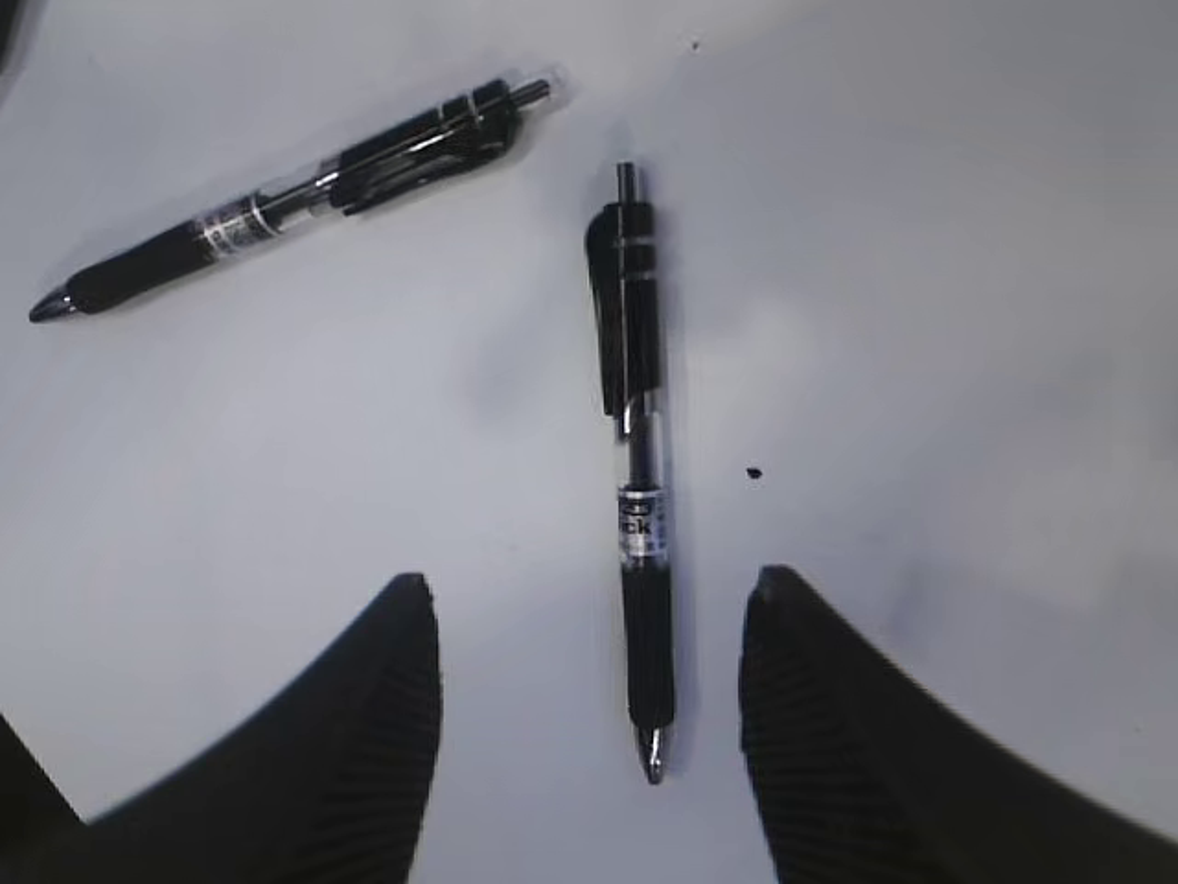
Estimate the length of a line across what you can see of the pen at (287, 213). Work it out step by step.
Real size ~ 13.9 cm
Opposite edges: (59, 317), (547, 96)
Size in the image = sqrt((547 - 59)**2 + (317 - 96)**2) = 536 px
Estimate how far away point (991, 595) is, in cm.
20.6
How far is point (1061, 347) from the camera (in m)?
0.197
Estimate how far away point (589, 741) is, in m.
0.229
